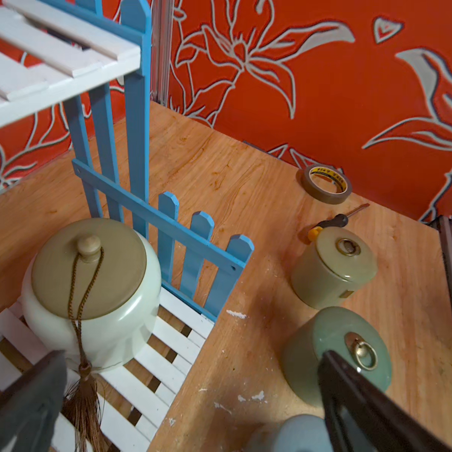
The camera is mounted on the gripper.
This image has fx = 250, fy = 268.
If I exchange the positions of the blue picket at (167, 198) and the tape roll, which way does the blue picket travel in this photo, right or left?
right
Suppose the lens is sharp at the distance of the tape roll. Is the blue picket blurry from being in front of the focus or behind the focus?
in front of the focus
If someone said the blue picket is to the right of the tape roll in this photo, would they be right?
no
If a torch held at the camera lights two identical objects, which ends up lit more weakly, the tape roll or the blue picket?
the tape roll
